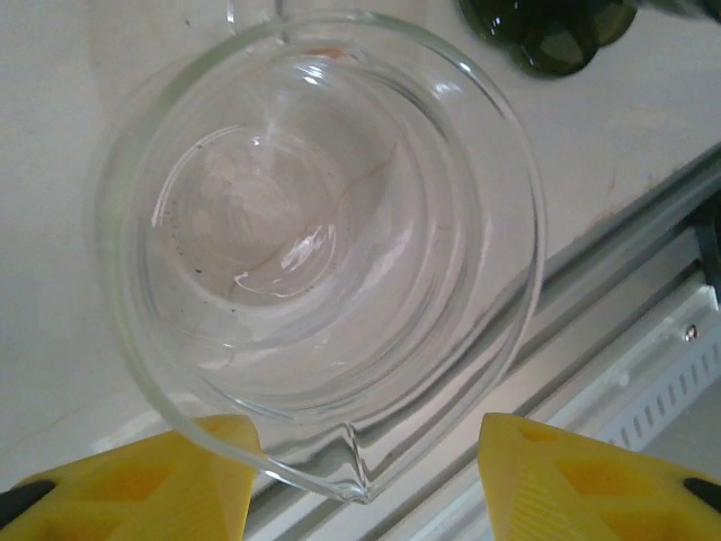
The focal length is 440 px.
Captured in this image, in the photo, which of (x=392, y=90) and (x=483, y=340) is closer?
(x=392, y=90)

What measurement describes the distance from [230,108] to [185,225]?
0.042 meters

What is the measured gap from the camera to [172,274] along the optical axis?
150 mm

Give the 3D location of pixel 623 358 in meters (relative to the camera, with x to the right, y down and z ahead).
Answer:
(0.149, 0.051, 0.249)

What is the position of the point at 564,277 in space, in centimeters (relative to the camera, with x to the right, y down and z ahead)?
(10.2, 0.4, 22.1)

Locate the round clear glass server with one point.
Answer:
[316,248]

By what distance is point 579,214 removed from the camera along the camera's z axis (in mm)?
217

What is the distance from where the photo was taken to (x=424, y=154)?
18.0cm

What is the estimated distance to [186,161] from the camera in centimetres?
14.6

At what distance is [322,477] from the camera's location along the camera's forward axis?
18.5 cm

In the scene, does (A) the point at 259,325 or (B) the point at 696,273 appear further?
(B) the point at 696,273

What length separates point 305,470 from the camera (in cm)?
18.1

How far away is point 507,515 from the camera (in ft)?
0.251

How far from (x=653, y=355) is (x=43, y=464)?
30.1 cm

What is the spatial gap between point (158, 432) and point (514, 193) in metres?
0.175

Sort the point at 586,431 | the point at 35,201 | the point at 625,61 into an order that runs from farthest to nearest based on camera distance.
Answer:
1. the point at 586,431
2. the point at 625,61
3. the point at 35,201

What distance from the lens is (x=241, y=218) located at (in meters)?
0.156

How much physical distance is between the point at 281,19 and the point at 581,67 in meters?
0.129
